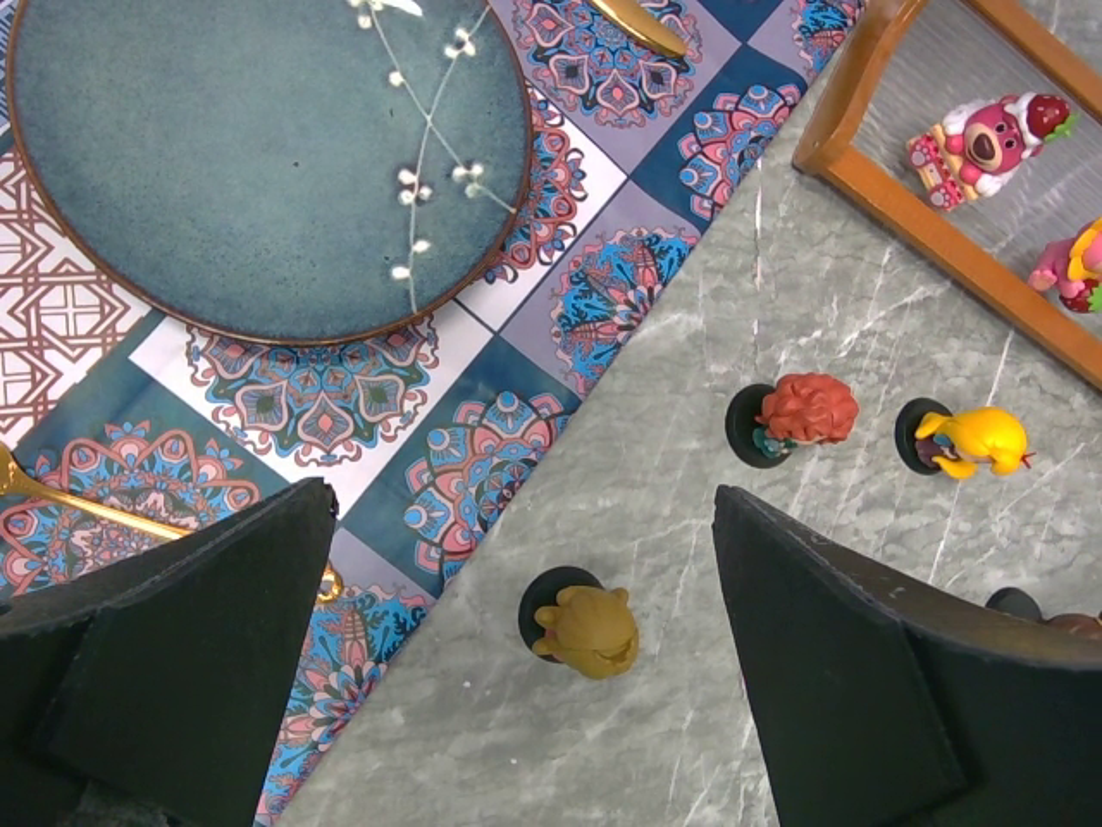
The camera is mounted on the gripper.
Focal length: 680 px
Wider than 60 mm? I mean the red-haired toy near (813, 409). Format: JSON
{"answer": false}

Please tell me whether the yellow toy near (935, 438) or the red-haired toy near (813, 409) is farther from the camera. Format: JSON
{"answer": "yellow toy"}

How long do you think the red-haired toy near (813, 409) is? Use mm. Format: JSON
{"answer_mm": 68}

Looking at this photo, what's the depth of the tan toy near (575, 624)? Use mm. Format: JSON
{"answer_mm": 288}

